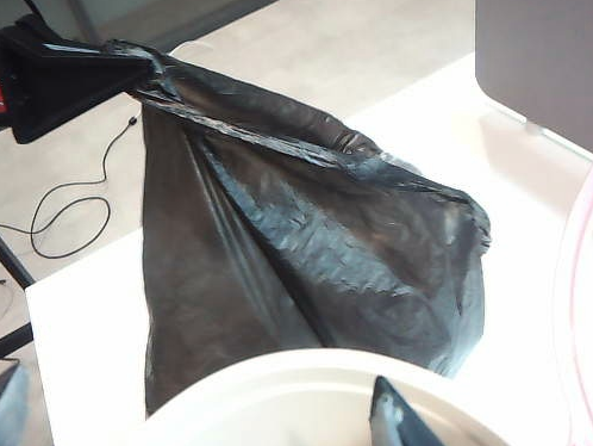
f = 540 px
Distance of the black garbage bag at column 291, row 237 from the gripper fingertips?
24.9 cm
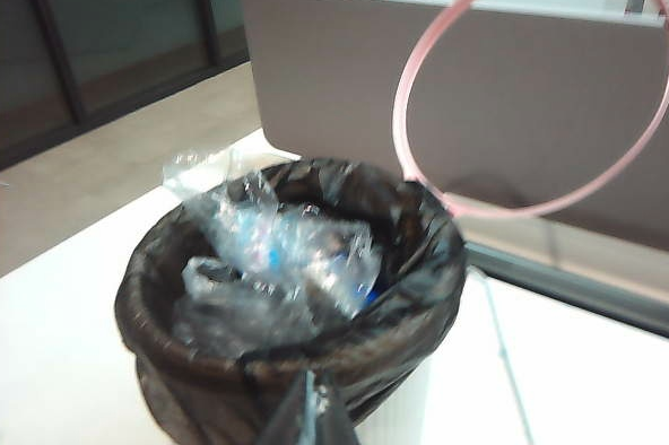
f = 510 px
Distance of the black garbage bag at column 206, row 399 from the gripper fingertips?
24.6 cm
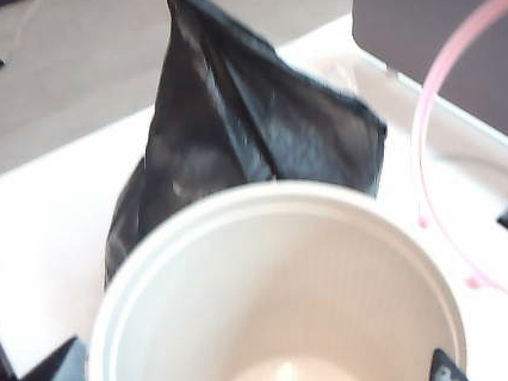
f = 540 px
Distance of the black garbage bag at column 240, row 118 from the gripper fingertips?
38.3 cm
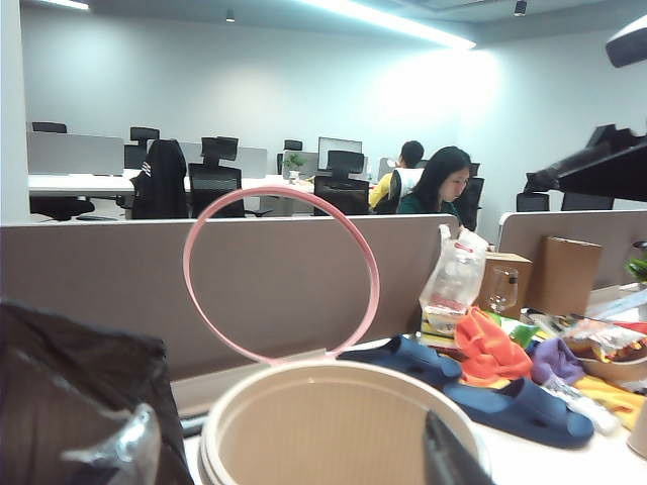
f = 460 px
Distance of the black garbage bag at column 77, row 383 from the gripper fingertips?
31.6 cm
